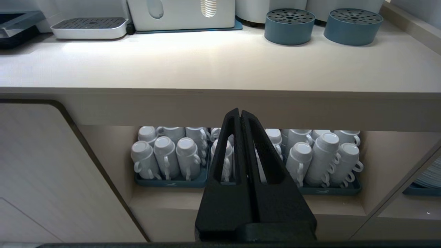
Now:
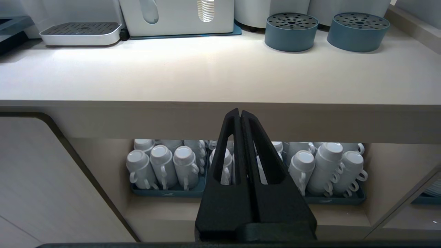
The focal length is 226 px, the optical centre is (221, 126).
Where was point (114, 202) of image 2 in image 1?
[119, 190]
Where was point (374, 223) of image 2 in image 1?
[369, 212]
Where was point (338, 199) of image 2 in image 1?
[334, 189]
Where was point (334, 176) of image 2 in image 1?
[331, 167]
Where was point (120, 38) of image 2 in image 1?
[127, 32]
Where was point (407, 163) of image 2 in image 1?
[399, 153]
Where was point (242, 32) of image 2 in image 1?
[243, 27]
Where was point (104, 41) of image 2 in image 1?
[111, 35]
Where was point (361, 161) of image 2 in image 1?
[357, 152]
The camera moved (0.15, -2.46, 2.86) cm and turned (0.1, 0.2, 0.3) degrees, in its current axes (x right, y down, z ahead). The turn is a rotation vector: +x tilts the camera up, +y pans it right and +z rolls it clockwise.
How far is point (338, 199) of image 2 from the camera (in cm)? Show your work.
In image 1: (334, 189)
Lens distortion: small
Without the rotation = (334, 189) rotated by (-0.1, -0.2, -0.3) degrees = (333, 189)
Shift in y = 189 − 199 = -10 px
Pixels from centre = 189 − 126 = 63 px
Depth = (focal length × move down − pixels from centre × move ahead) / shift = (226 × (-2.46) − 63 × 2.86) / (-10) = (-555.96 − 180.18) / (-10) = -736.14 / (-10) = 73.6 cm
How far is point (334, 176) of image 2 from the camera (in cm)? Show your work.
In image 1: (331, 167)
Lens distortion: small
Without the rotation = (331, 167) rotated by (-0.1, -0.2, -0.3) degrees = (330, 167)
Shift in y = 167 − 176 = -9 px, too small to triangulate
Estimated depth ≈ 70.8 cm
